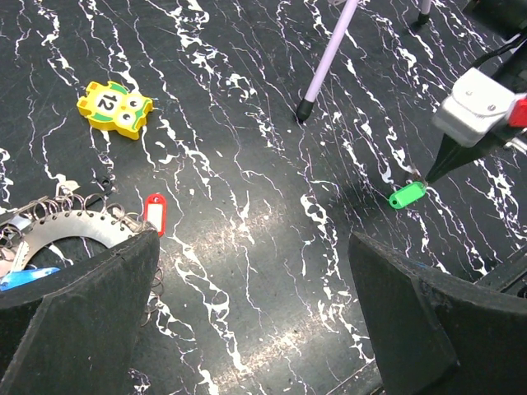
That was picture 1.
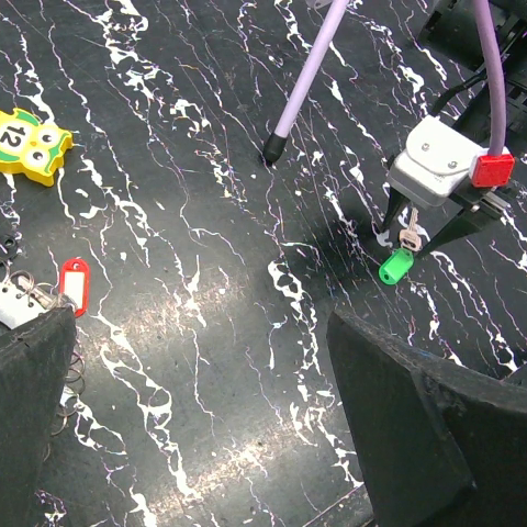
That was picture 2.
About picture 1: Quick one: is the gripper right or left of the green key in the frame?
Left

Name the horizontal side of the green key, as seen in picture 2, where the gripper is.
Left

